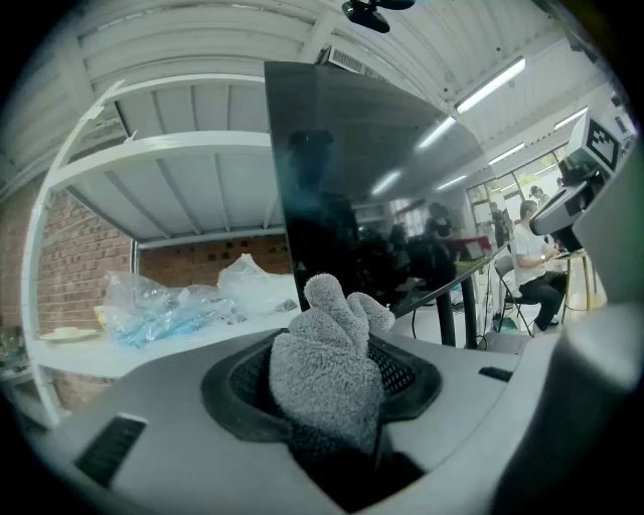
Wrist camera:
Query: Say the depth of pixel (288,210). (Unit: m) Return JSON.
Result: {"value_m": 0.201}
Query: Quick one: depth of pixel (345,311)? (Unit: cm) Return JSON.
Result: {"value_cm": 9.9}
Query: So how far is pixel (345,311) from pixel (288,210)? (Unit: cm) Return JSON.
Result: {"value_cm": 15.4}
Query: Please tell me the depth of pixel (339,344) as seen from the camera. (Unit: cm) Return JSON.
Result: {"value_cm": 8.5}
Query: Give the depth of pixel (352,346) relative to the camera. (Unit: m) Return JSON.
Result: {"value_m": 0.085}
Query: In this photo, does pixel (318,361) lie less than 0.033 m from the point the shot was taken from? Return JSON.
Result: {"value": false}
